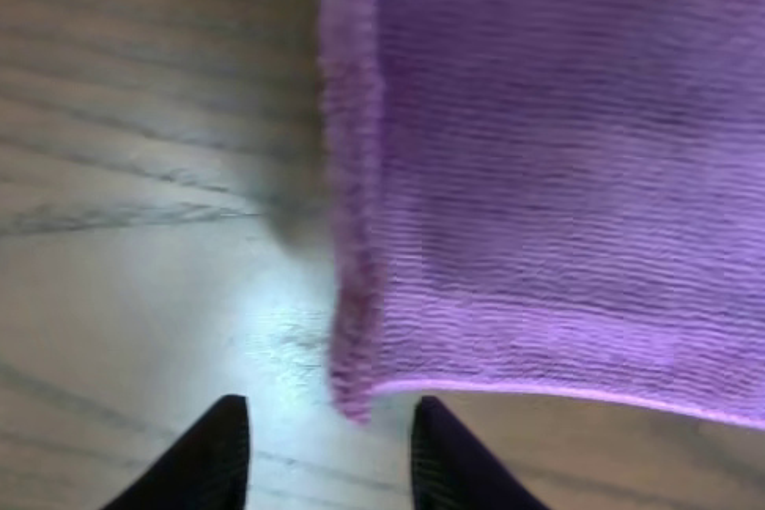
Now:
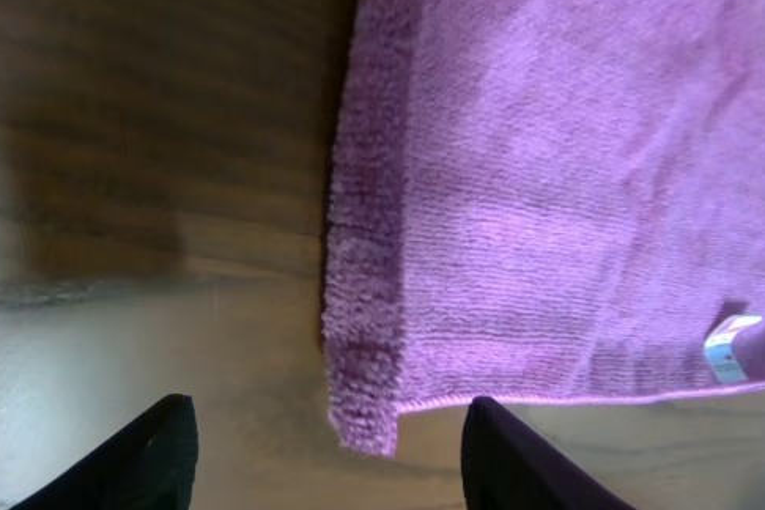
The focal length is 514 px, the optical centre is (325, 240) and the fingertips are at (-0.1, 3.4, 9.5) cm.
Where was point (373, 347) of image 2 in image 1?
[350, 297]
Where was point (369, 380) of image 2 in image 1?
[346, 334]
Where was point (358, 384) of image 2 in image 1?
[339, 339]
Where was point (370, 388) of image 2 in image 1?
[347, 344]
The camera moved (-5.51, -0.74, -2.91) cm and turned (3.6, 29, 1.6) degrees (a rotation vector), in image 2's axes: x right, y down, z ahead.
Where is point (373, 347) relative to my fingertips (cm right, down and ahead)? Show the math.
Match in image 1: (350, 297)
Lens distortion: small
With the camera's turn undone = (350, 297) rotated by (-3.6, -29, -1.6) degrees = (73, 342)
Parallax in x = 73 - 373 = -300 px
Pixels from centre = 73 - 325 = -252 px
Depth = (focal length * move right - pixels from centre * move ahead) / parallax = (514 * (-5.51) - (-252) * (-2.91)) / (-300) = (-2832.14 - 733.32) / (-300) = -3565.46 / (-300) = 11.9 cm
Right of the camera = (x - centre x) * depth / focal length = (373 - 325) * 11.9 / 514 = 1.1 cm
Down from the camera = (y - centre y) * depth / focal length = (347 - 240) * 11.9 / 514 = 2.5 cm
Offset = (right, down, depth) - fingertips = (1.1, 2.5, 11.9) - (-0.1, 3.4, 9.5) = (1.2, -0.9, 2.4) cm
Between the fingers? no
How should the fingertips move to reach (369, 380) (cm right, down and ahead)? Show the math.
Match in image 1: (346, 334)
Lens distortion: small
With the camera's turn undone = (346, 334) rotated by (-3.6, -29, -1.6) degrees = (69, 385)
Parallax in x = 69 - 369 = -300 px
Pixels from centre = 69 - 325 = -256 px
Depth = (focal length * move right - pixels from centre * move ahead) / parallax = (514 * (-5.51) - (-256) * (-2.91)) / (-300) = (-2832.14 - 744.96) / (-300) = -3577.1 / (-300) = 11.9 cm
Right of the camera = (x - centre x) * depth / focal length = (369 - 325) * 11.9 / 514 = 1.0 cm
Down from the camera = (y - centre y) * depth / focal length = (380 - 240) * 11.9 / 514 = 3.2 cm
Offset = (right, down, depth) - fingertips = (1.0, 3.2, 11.9) - (-0.1, 3.4, 9.5) = (1.1, -0.2, 2.4) cm
Between the fingers? no
